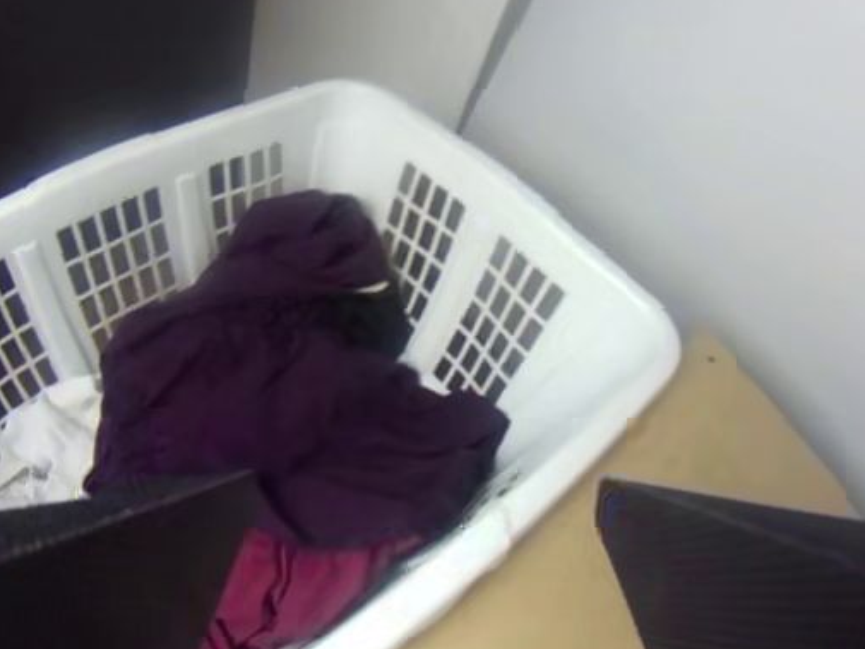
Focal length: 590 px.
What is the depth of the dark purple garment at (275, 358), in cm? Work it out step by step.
Physical size ≈ 36.0 cm
Edges: (127, 320), (504, 418)
Size in pixels = √((504 - 127)² + (418 - 320)²) = 390 px
Depth = focal length · physical size / size in pixels = 590 · 36.0 / 390 = 54.5 cm
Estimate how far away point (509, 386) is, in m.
0.546
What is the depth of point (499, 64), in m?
0.654
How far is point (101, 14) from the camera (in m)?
0.754
